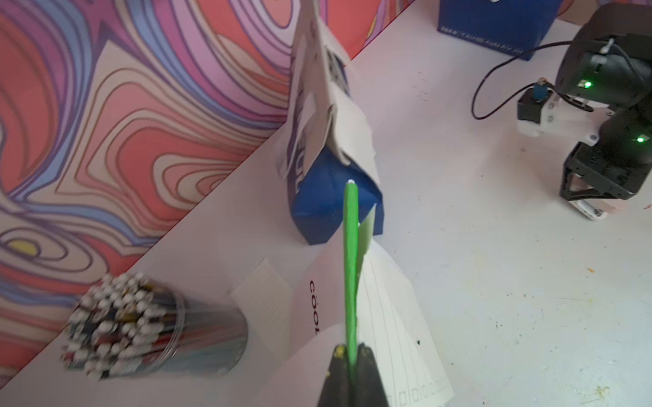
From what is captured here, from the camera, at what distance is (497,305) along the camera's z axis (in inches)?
14.59

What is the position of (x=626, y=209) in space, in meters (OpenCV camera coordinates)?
(0.418, 0.008, 0.382)

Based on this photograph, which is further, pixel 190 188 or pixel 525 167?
pixel 190 188

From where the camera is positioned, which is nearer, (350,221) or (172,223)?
(350,221)

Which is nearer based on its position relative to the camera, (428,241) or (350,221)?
(350,221)

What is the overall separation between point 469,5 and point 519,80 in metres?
0.161

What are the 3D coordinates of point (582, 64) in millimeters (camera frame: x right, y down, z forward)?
(229, -117, 246)

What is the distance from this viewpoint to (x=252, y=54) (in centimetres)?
49.7

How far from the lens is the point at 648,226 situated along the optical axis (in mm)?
366

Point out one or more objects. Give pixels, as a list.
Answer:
- receipt (390, 325)

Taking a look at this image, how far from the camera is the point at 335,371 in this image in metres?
0.082

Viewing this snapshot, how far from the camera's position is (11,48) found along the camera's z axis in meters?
0.315

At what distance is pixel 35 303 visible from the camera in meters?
0.451

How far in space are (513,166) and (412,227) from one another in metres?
0.187

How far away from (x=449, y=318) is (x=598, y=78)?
28.9 centimetres

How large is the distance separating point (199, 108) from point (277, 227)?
213 millimetres

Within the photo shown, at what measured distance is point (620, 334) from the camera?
0.328 m

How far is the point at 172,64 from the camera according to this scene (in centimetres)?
42.4
